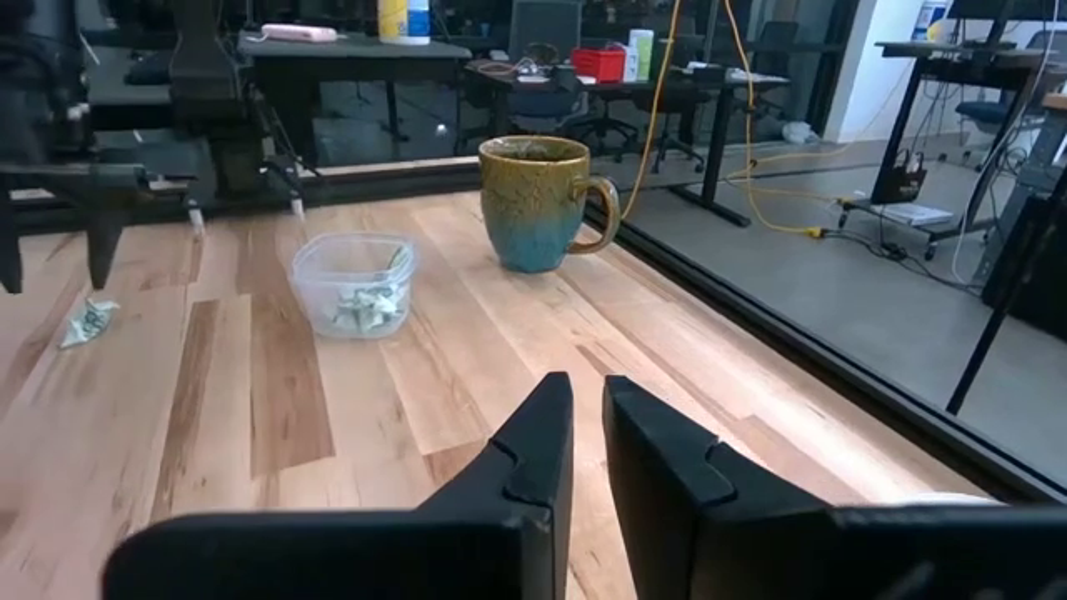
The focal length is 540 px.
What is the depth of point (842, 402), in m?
0.373
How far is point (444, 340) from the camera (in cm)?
42.0
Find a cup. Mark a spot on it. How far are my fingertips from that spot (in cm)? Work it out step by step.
Where the fingertips would meet: at (595, 393), depth ~ 10.9 cm
Cup: at (539, 182), depth ~ 46.1 cm
Forward = object depth - fingertip depth = 46.1 - 10.9 = 35.2 cm
Right of the fingertips ~ -1.3 cm
Down from the fingertips ~ -11.9 cm
Distance = sqrt(forward**2 + right**2 + down**2) = sqrt(35.2**2 + (-1.3)**2 + (-11.9)**2) = 37.2 cm
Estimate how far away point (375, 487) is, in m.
0.292
